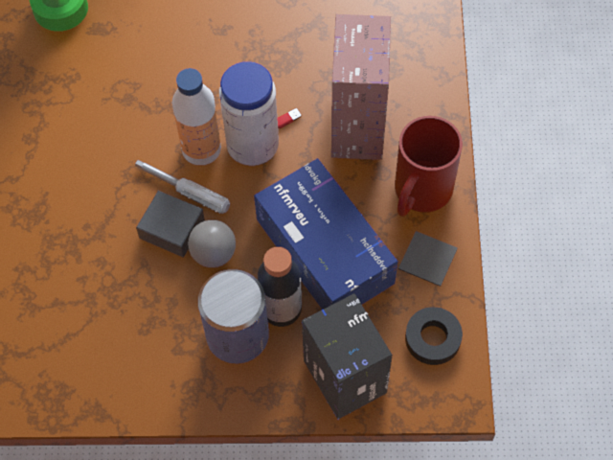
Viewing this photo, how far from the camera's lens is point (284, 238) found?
4.663 ft

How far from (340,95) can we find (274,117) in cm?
10.0

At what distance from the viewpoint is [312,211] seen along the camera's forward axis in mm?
1434

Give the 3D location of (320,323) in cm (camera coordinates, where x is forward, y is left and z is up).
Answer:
(130.5, -1.5, -10.0)

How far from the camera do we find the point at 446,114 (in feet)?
5.142

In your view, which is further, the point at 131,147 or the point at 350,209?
the point at 131,147

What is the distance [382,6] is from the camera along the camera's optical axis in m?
1.645

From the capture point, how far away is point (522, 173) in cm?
224.9

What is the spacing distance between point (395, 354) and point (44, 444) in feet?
1.375

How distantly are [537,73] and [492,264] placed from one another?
1.379ft

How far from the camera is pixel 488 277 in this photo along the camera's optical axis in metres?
2.157

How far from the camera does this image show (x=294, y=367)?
1.417 m

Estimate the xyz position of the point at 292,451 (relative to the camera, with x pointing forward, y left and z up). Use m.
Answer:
(2.021, 0.023, -0.369)

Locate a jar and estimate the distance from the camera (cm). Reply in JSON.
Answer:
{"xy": [249, 113], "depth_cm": 142.5}

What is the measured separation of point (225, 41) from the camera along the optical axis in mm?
1622

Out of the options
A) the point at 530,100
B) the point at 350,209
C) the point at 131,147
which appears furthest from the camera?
the point at 530,100

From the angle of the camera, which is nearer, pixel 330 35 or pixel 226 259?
pixel 226 259

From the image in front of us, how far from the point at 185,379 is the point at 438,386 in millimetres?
293
